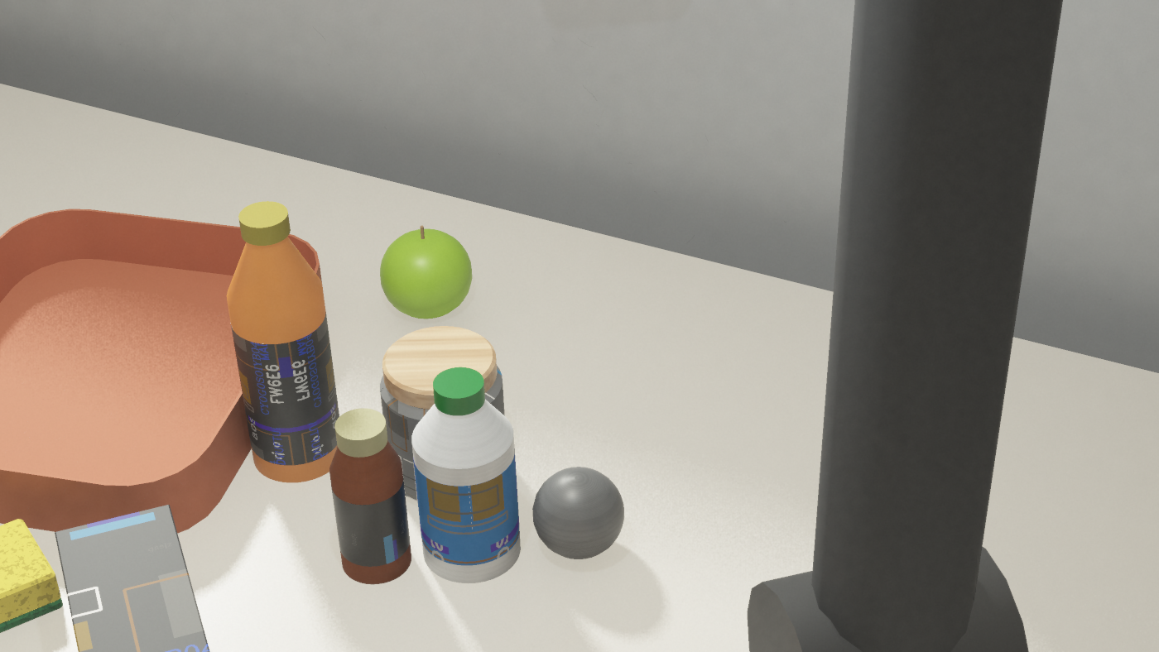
Input: what is distance between the point at (585, 468) and the point at (157, 80)
[1] 119 cm
[2] 73 cm
Output: [2]
Input: What distance separates the bottle at (282, 350) from the camera?
[1] 217 cm
[2] 393 cm
[3] 66 cm
[4] 119 cm
Output: [4]
Input: what depth is the tray at (118, 367) at
[1] 136 cm
[2] 225 cm
Output: [1]
Input: What depth does the camera see the ball at (578, 513) at?
[1] 116 cm
[2] 444 cm
[3] 284 cm
[4] 181 cm
Output: [1]
Input: camera to the point at (353, 571) distance pls
[1] 37 cm
[2] 118 cm
[3] 66 cm
[4] 21 cm
Output: [2]
Input: From the camera's point of view, is the point at (157, 80) or the point at (12, 623) farther away?
[1] the point at (12, 623)
[2] the point at (157, 80)
Output: [2]
Input: Need the farther of the point at (257, 375) and the point at (645, 136) from the camera.
[1] the point at (645, 136)
[2] the point at (257, 375)
Output: [1]
Input: How far off is the point at (585, 468) from whoever took this picture?
[1] 279 cm
[2] 77 cm
[3] 182 cm
[4] 118 cm
Output: [4]
